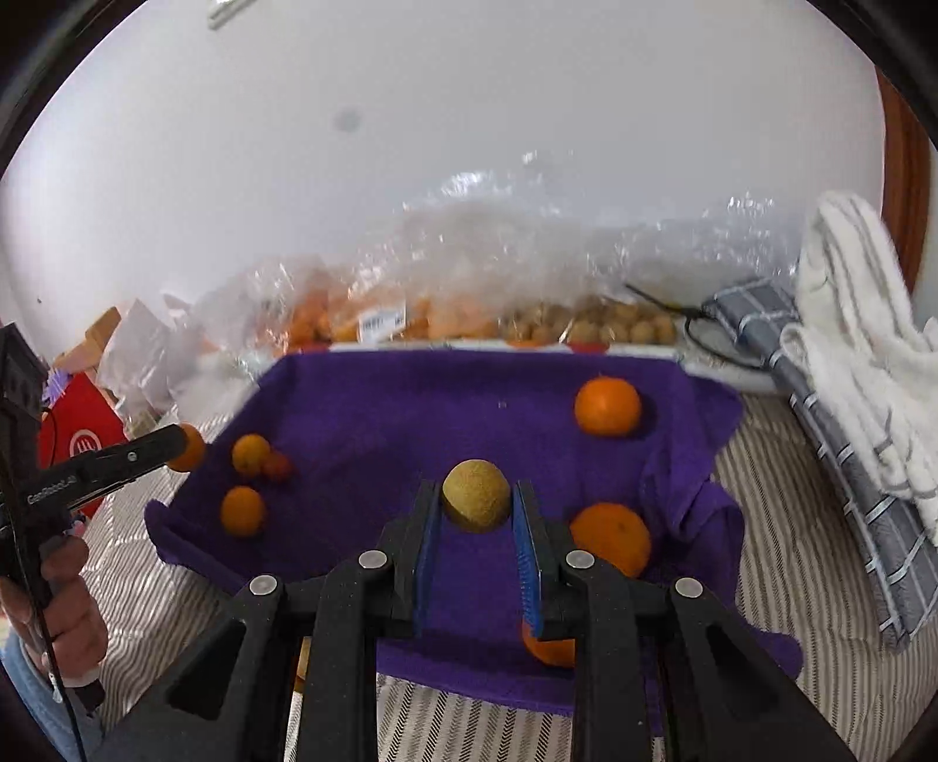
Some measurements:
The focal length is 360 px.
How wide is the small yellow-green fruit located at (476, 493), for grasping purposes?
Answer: 2.2 cm.
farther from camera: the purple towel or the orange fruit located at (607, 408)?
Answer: The purple towel.
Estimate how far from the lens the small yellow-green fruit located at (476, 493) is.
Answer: 11.1 cm.
